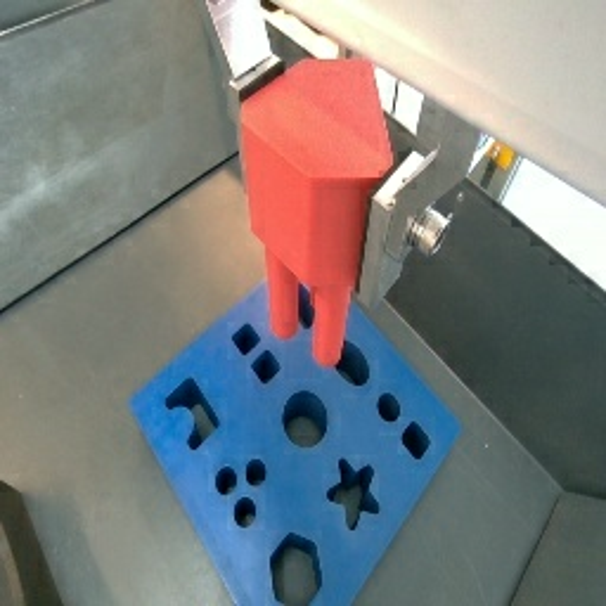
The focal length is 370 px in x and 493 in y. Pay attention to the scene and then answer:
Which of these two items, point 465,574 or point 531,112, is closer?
point 531,112

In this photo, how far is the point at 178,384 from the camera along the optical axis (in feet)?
1.191

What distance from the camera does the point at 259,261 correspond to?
0.499m

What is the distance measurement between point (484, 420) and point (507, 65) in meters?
0.417

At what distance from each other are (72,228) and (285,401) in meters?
0.348

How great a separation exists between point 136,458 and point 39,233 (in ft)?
0.905

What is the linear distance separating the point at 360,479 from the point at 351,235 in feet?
0.920

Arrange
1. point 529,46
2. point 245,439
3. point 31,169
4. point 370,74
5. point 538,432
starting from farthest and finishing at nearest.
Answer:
point 31,169, point 538,432, point 245,439, point 370,74, point 529,46

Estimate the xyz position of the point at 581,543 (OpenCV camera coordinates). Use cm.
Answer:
(25.6, 16.2, 32.9)

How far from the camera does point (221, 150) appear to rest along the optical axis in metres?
0.581

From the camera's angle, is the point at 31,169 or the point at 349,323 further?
the point at 31,169

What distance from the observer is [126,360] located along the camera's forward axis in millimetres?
425

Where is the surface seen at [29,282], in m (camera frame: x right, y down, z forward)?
(-0.337, -0.019, 0.462)

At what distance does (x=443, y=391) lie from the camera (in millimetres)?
430

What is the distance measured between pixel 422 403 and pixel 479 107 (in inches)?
12.91

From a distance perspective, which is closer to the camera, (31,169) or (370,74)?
(370,74)

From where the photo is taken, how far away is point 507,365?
38.8cm

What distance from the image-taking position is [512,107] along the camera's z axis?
6.6cm

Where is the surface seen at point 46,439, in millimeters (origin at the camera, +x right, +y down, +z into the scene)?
(-261, 107, 382)

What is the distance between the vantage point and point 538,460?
398 mm

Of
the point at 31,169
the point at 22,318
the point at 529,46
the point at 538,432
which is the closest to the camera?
the point at 529,46

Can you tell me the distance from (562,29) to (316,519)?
1.022ft

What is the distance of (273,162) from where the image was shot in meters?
0.118
